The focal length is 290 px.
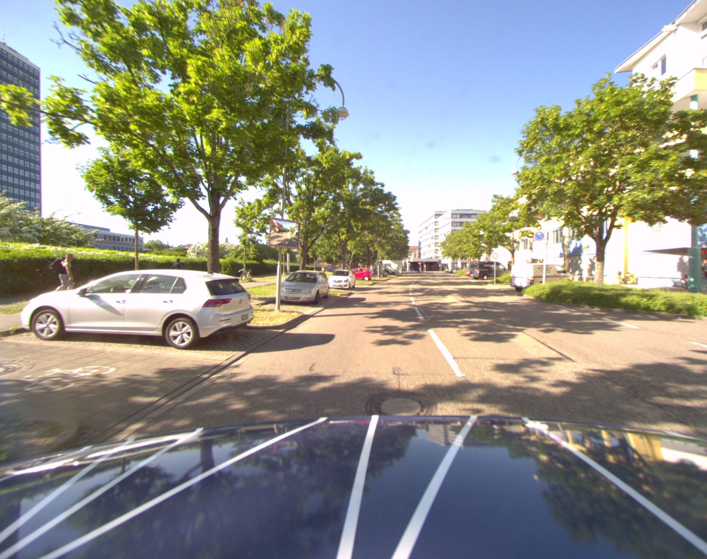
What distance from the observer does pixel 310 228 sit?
17.9 metres

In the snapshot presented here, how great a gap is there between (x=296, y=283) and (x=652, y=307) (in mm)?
13888

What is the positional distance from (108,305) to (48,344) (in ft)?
4.45

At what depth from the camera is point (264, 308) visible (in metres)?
12.0

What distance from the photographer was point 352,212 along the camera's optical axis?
60.8ft

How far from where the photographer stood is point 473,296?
17403mm

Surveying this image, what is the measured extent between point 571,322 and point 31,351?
13226mm

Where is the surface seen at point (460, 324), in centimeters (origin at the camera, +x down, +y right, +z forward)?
(135, 325, 853)

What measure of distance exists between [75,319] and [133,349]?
1.09m

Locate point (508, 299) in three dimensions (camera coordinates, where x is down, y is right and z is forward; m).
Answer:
(1.11, 8.65, 15.55)

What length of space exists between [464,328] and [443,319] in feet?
4.98

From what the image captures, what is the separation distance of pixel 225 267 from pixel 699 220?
3206 cm

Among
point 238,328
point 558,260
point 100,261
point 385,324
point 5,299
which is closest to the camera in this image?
point 238,328

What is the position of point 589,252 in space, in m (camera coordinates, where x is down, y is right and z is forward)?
(-2.63, 22.89, 26.33)

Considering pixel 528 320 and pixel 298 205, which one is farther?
pixel 298 205

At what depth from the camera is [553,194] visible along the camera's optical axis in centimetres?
1126

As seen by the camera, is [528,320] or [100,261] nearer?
[528,320]

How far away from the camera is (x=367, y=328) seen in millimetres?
8451

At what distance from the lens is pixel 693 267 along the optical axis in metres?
15.8

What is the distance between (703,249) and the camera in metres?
17.8

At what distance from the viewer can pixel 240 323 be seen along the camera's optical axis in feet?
21.5

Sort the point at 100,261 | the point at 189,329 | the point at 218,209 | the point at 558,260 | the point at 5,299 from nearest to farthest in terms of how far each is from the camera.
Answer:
the point at 189,329 < the point at 218,209 < the point at 5,299 < the point at 100,261 < the point at 558,260

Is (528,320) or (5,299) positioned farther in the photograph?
(5,299)
